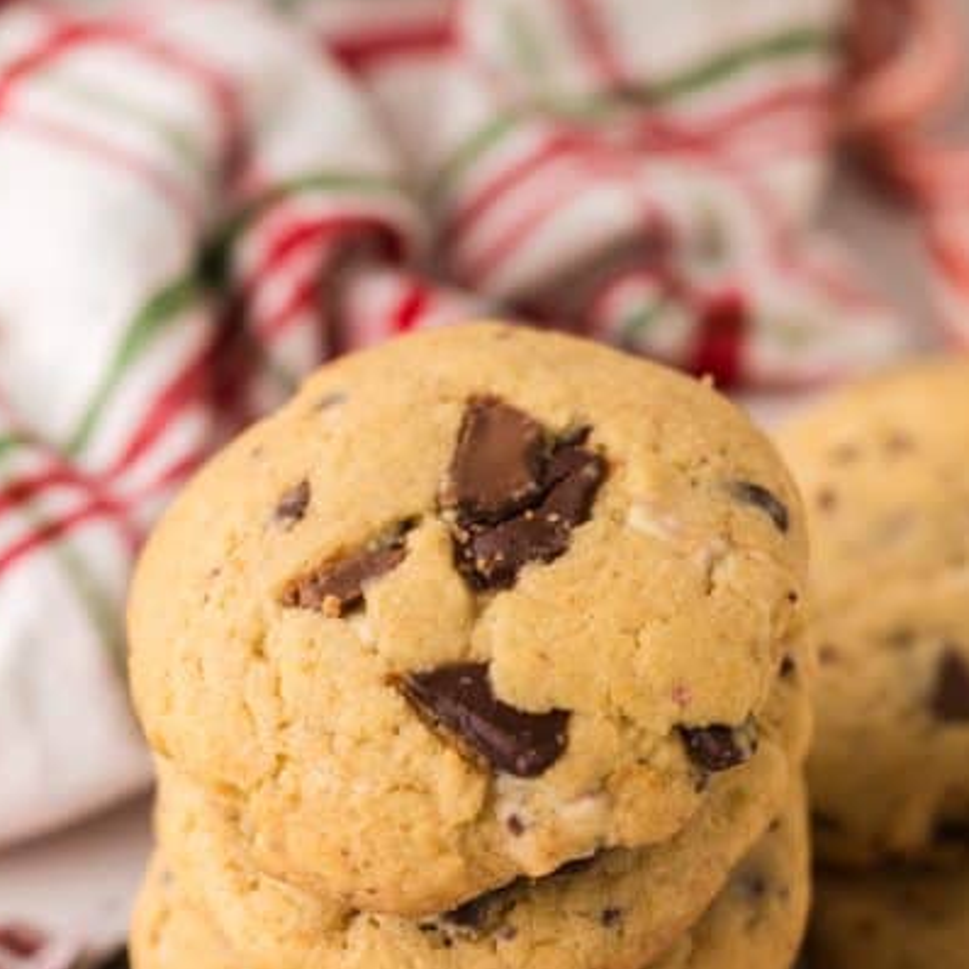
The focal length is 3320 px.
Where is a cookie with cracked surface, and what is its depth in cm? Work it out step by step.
Location: (471, 612)
Edge pixels: (144, 719), (797, 510)
Span in the image = sqrt((797 - 144)^2 + (719 - 510)^2) = 686 px
Actual span: about 7.4 cm
Distance = focal length * actual span / span in the image = 3320 * 7.4 / 686 = 35.8 cm
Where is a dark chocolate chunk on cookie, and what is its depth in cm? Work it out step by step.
Location: (488, 719)
Edge pixels: (407, 673), (556, 758)
Span in the image = sqrt((556 - 407)^2 + (758 - 673)^2) = 172 px
Actual span: about 1.8 cm
Distance = focal length * actual span / span in the image = 3320 * 1.8 / 172 = 34.7 cm
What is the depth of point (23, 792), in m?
0.444
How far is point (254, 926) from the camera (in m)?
0.365
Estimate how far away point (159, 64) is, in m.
0.514
